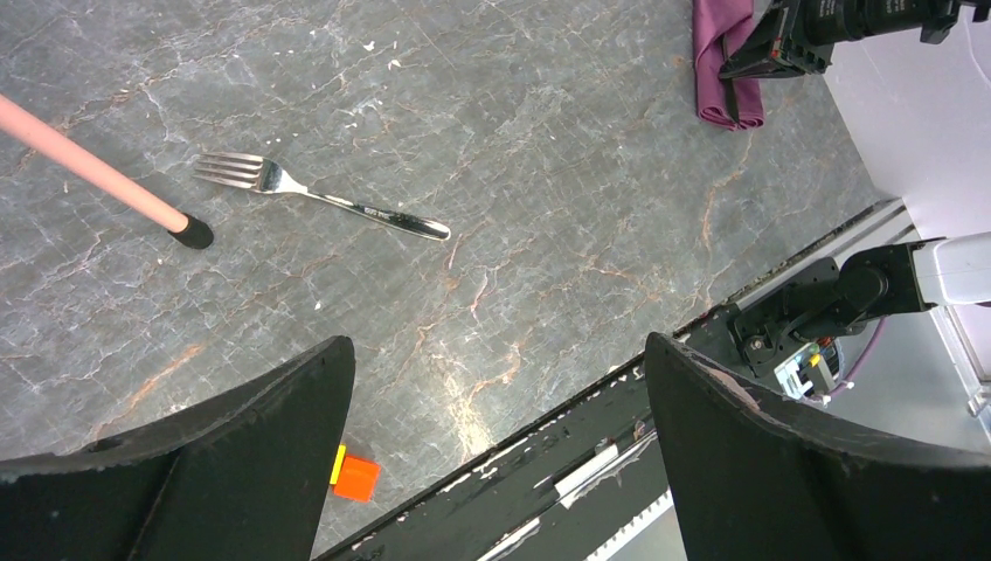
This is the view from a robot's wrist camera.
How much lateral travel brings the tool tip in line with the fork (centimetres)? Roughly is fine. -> 18 centimetres left
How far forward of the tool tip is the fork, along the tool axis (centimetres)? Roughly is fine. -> around 22 centimetres
